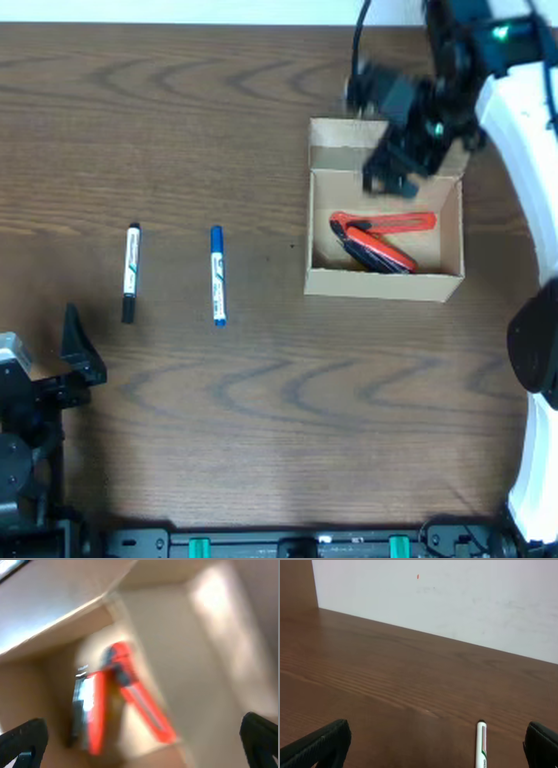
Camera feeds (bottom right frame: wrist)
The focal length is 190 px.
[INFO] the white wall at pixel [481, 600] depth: 53 cm
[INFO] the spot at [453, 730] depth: 30 cm
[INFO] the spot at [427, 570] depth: 54 cm
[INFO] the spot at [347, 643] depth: 51 cm
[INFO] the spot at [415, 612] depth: 61 cm
